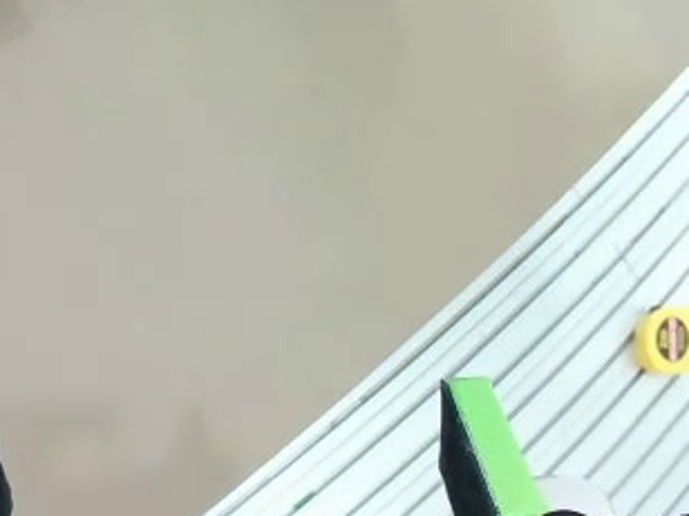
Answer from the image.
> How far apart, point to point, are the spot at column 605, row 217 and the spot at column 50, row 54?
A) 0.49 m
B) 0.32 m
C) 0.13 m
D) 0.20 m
A
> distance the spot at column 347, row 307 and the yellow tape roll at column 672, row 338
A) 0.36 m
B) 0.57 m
A
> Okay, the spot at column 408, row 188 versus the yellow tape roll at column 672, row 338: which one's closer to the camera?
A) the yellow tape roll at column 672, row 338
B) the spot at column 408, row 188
B
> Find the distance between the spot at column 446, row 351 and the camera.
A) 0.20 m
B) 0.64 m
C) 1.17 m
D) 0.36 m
B
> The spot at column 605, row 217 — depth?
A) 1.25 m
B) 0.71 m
B
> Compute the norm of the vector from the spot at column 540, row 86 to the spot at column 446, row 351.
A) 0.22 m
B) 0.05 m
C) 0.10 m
A
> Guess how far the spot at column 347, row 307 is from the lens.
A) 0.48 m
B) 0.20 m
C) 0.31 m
A
